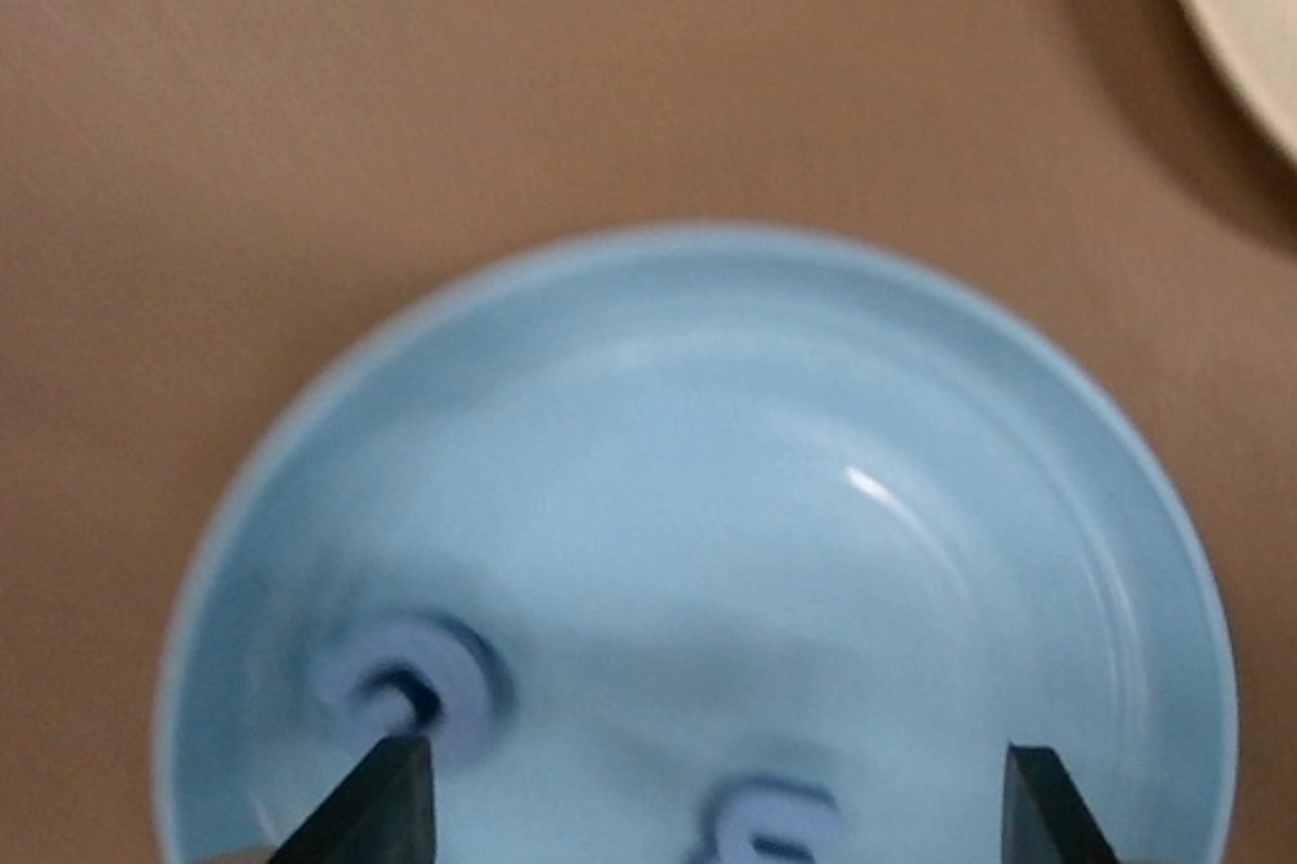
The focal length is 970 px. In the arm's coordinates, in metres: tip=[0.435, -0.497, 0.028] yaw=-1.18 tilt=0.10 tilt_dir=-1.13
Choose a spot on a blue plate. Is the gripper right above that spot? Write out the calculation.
Blue plate: pixel (777, 537)
Where the gripper would land: (714, 714)
Offset right in the picture ≈ 0.013 m
Offset up in the picture ≈ 0.037 m
Picture right, in the arm's axes = (cos(yaw), sin(yaw)) = (cos(-1.18), sin(-1.18)) = (0.381, -0.925)
Picture up, in the arm's axes = (-sin(yaw), cos(yaw)) = (0.925, 0.381)
Move = offset right × picture right + offset up × picture up = 0.013 × (0.381, -0.925) + 0.037 × (0.925, 0.381) = (0.039, 0.002) m
Goal = tip + move = (0.435, -0.497) + (0.039, 0.002) = (0.474, -0.495) m
Distance to move = √(0.039² + 0.002²) = 0.039 m
Lined up (within 0.02 m)? 0.039 ≥ 0.02, so no
